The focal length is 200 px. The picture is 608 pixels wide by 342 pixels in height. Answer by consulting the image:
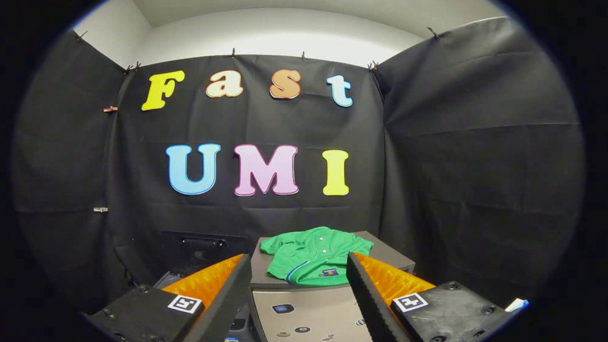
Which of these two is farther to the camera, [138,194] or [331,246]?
[138,194]

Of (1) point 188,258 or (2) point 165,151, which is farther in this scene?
(2) point 165,151

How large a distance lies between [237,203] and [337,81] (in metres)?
1.09

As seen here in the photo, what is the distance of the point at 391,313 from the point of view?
60 mm

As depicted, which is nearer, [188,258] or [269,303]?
[269,303]

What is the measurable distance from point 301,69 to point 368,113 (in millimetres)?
561

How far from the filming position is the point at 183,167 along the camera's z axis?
0.93m

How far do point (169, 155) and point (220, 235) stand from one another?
2.116 feet

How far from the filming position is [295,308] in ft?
1.09

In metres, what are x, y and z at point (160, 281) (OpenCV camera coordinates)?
(-0.549, 0.484, 0.486)

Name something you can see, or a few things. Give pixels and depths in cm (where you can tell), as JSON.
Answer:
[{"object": "washing machine", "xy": [308, 324]}, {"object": "green shirt", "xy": [313, 254], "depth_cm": 44.8}]

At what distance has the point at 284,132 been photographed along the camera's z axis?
110.6 centimetres

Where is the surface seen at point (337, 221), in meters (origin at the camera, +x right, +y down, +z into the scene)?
(0.195, 0.342, 1.120)

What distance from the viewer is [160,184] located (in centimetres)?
87.9

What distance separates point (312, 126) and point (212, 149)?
592 millimetres

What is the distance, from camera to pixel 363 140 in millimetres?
1203

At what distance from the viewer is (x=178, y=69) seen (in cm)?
92.6

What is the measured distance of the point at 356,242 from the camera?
1.597ft
